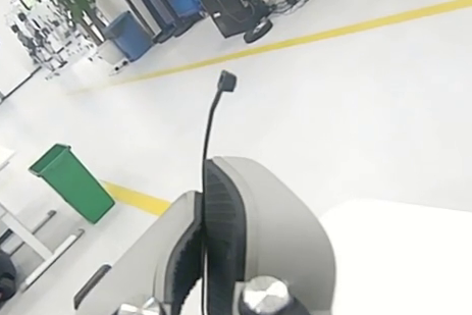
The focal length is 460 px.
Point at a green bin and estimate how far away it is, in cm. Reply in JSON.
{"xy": [60, 167], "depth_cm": 256.5}
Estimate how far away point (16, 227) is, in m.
2.66
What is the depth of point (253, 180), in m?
0.11
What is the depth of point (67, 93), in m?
5.87
